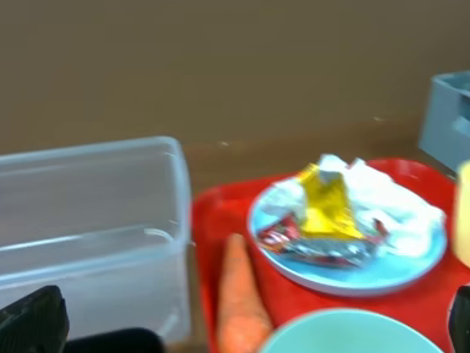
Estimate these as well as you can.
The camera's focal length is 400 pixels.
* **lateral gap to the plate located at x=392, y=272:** Right by 113 millimeters.
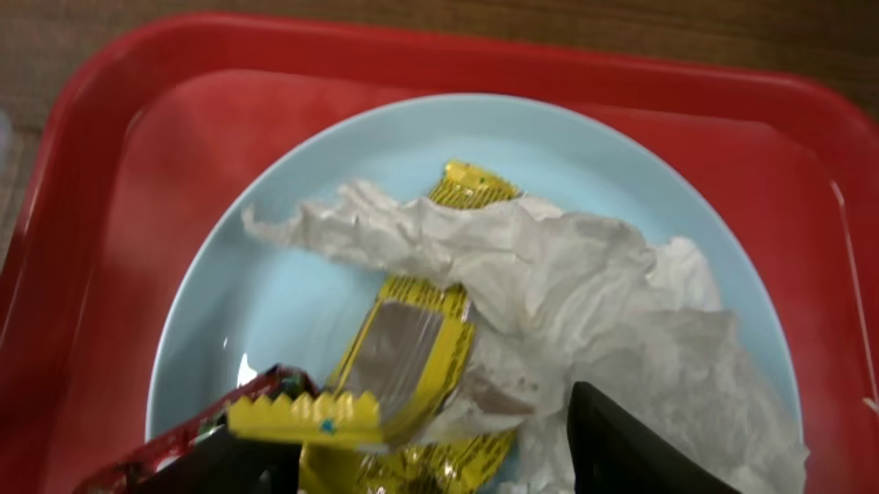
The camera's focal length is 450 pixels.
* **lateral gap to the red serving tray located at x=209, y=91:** Left by 83 millimeters.
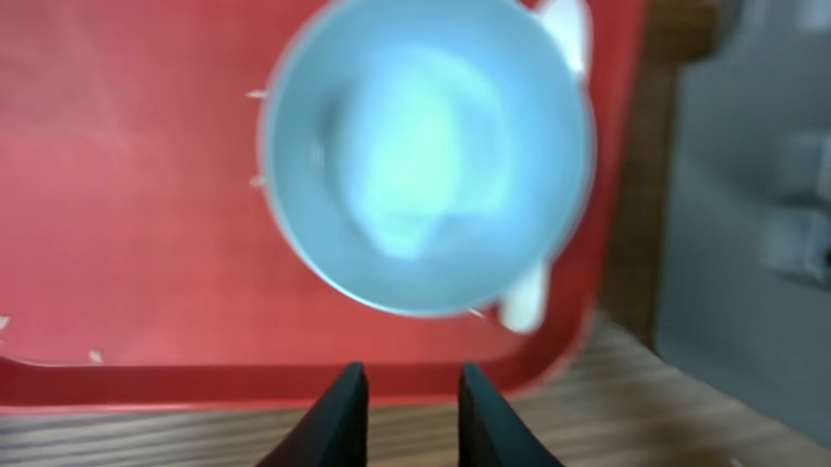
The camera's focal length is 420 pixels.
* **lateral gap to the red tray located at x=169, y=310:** Left by 110 millimeters.
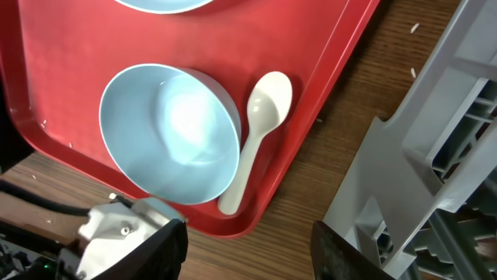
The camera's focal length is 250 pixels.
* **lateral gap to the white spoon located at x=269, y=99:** Right by 18 millimeters.
